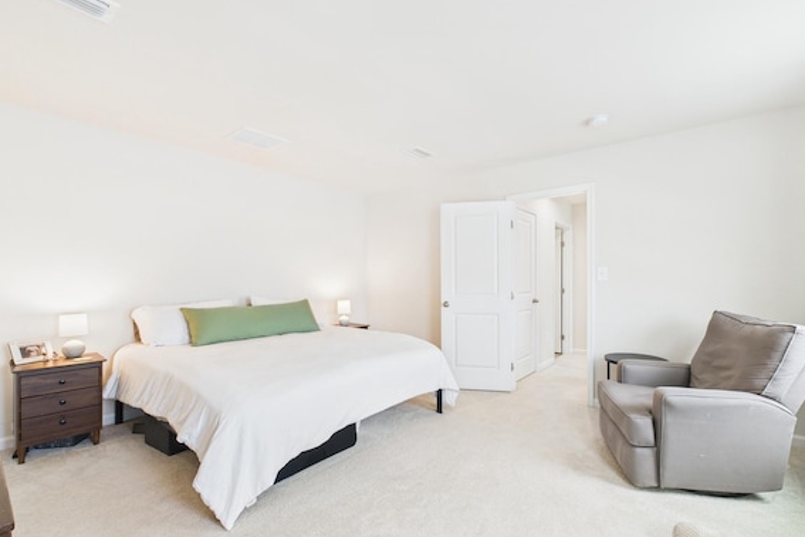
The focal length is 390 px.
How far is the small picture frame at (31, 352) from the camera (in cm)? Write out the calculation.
Endpoints: (10, 355), (53, 348)
Physical span ≈ 31.7 cm
Apparent span = √((53 - 10)² + (355 - 348)²) = 44 px
Depth = focal length × physical span / apparent span = 390 × 31.7 / 44 = 281.0 cm
